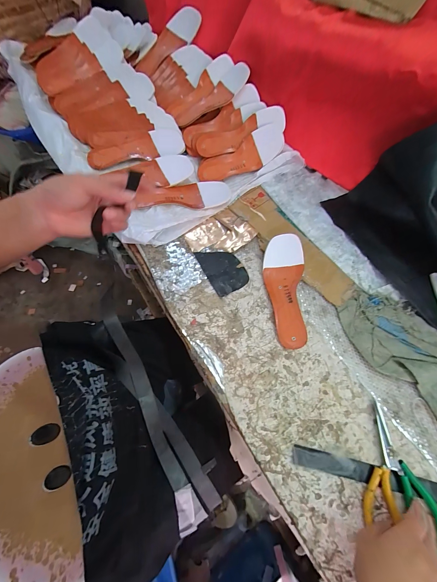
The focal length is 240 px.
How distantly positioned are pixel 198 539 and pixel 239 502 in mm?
178

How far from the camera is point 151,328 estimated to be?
516 millimetres

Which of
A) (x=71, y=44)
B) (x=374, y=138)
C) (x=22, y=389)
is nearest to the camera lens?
(x=22, y=389)

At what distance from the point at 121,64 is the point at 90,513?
97.4cm

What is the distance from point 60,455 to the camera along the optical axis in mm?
224

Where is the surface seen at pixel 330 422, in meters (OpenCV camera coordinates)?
(0.178, 0.210, 0.387)

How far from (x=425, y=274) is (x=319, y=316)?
0.242 metres

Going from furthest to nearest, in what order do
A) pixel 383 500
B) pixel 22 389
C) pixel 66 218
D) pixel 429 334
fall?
pixel 429 334
pixel 383 500
pixel 66 218
pixel 22 389

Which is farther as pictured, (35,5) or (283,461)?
(35,5)

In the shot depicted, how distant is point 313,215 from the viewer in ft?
1.817

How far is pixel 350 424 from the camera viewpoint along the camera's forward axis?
388mm

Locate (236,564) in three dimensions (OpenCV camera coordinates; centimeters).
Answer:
(5.8, 90.3, 80.1)

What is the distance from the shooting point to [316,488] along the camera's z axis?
34.6 cm

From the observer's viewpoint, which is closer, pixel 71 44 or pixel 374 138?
pixel 374 138

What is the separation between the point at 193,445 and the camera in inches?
16.52

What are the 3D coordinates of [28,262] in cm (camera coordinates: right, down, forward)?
(-88.9, -13.2, 111.8)

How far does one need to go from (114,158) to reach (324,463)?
756 mm

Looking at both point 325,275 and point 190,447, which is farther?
point 325,275

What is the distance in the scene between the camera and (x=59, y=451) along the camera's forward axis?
225mm

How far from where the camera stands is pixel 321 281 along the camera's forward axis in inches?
19.45

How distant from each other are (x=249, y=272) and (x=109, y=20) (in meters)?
0.991

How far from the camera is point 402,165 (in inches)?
19.26

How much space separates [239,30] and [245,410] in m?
0.807
